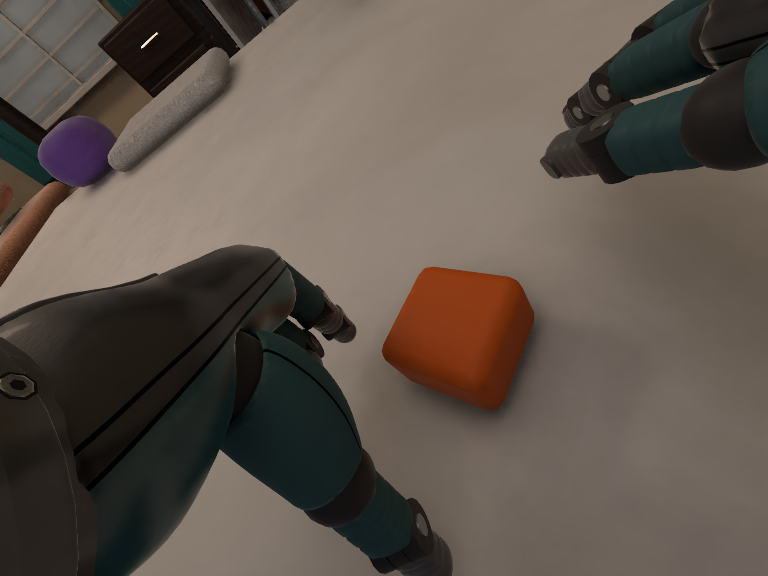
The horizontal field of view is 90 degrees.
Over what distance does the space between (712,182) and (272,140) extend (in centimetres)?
53.0

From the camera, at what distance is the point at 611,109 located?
0.377ft

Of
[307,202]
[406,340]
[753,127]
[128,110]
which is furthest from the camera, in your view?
[128,110]

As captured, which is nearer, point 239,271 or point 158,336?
point 158,336

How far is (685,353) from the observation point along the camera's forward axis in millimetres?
161

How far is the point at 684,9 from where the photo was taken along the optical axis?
0.12 meters

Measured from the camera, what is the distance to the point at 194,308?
0.250 feet

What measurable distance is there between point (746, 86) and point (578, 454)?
141 millimetres

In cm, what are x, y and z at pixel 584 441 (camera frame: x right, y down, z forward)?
(8.6, 6.6, 16.3)

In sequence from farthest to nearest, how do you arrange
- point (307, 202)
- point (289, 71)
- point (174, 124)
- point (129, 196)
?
point (174, 124), point (129, 196), point (289, 71), point (307, 202)

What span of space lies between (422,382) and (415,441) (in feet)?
0.10

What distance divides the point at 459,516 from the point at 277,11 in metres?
2.30

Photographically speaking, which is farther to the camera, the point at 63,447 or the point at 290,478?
the point at 290,478

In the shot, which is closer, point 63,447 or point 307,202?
point 63,447

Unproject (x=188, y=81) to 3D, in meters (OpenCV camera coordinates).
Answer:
(-0.477, -0.504, 0.931)

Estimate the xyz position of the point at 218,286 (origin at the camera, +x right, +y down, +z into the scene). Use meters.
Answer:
(-0.039, 0.000, 0.090)

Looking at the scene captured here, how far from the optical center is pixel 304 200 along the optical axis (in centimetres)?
41.4

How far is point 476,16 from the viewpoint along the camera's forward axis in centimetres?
44.2

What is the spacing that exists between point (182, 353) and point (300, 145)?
0.49 metres

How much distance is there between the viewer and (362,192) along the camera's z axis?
1.188 ft

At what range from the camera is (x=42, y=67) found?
3212mm

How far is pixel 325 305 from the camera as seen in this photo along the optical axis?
0.573 ft

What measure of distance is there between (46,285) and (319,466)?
3.268 feet
